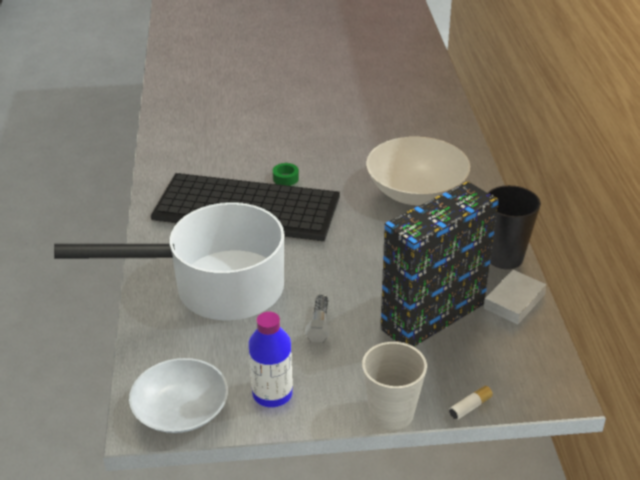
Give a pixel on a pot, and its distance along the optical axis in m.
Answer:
(213, 250), 1.550 m

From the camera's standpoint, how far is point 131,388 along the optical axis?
4.226 ft

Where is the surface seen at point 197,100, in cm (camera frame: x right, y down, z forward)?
(-24.8, -28.3, 195.1)

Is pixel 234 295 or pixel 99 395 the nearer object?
pixel 234 295

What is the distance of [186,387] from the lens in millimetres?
1323

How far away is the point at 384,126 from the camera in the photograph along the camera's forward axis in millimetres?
1865

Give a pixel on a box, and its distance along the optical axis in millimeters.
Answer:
[436,263], 1315 millimeters

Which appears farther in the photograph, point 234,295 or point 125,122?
point 125,122

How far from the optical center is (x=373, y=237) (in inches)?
62.58

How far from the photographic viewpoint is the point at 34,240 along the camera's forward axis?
8.648 feet

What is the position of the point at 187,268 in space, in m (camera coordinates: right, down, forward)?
(-0.192, 0.041, 1.393)

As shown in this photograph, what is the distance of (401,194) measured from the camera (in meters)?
1.600

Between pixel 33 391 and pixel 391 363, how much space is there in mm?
1199

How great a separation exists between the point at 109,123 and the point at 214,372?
6.439 ft

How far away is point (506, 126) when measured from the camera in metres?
2.269

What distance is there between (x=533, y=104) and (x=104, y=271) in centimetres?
118.9

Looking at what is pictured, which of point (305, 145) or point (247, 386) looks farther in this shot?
point (305, 145)

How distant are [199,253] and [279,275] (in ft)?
0.528

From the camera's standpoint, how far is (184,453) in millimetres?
1244
